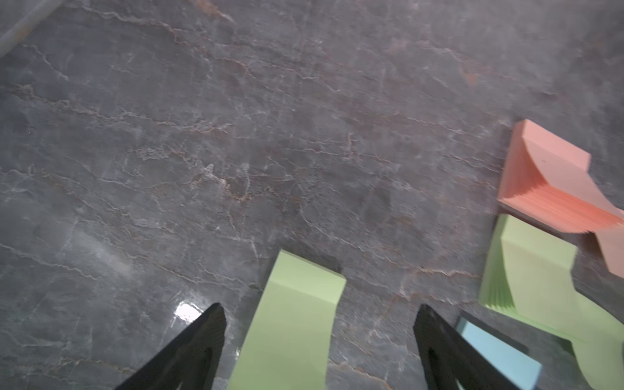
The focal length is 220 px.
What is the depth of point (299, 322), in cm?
13.7
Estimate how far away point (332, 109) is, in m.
0.175
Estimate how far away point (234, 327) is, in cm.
14.9
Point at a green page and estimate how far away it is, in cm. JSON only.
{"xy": [282, 359], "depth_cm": 12.2}
